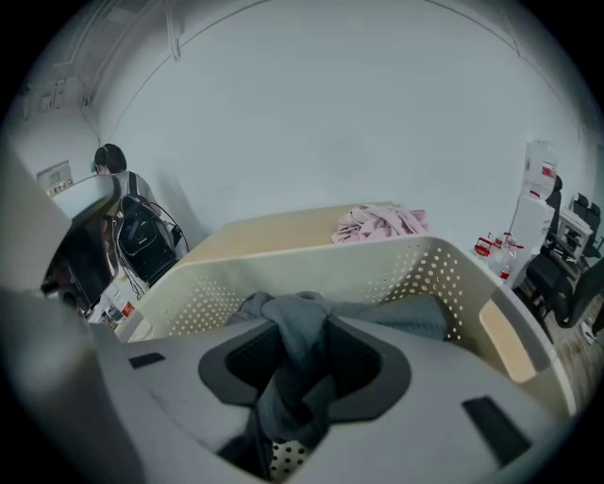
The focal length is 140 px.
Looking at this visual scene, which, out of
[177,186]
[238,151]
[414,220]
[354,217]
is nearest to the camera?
[414,220]

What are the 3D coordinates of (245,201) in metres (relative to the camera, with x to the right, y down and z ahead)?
(-0.373, -0.279, 0.857)

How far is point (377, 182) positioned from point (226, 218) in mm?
997

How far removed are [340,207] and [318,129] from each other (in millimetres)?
427

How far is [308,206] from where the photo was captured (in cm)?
81.9

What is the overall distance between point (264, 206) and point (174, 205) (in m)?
0.87

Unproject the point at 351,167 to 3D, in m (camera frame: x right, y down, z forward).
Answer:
(0.251, -0.407, 0.673)

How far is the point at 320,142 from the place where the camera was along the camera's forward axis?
0.63 metres

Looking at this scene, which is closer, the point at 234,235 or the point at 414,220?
the point at 414,220

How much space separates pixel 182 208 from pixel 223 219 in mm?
424

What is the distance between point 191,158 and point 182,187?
0.25 m

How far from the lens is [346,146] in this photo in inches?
24.38

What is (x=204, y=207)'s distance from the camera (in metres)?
0.92

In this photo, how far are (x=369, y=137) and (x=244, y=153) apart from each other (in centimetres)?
67.7

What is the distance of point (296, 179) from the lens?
0.75 meters

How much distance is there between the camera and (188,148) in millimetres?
686

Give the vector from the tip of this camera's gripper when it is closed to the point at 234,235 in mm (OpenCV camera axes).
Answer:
(-347, -101, 577)

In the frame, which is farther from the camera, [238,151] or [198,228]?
[198,228]

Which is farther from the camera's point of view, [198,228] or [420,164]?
[198,228]

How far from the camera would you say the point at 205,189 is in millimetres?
839

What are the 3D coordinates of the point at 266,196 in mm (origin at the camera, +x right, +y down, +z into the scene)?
(-225, -297, 820)

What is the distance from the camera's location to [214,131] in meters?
0.63

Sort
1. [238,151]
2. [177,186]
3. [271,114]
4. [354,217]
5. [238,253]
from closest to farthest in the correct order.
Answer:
[354,217], [238,253], [271,114], [238,151], [177,186]

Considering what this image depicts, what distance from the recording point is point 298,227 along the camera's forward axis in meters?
0.62

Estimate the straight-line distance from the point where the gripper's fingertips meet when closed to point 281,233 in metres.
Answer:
0.50

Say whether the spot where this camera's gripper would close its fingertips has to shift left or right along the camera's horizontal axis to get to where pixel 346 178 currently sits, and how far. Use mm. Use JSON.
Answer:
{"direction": "right", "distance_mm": 239}
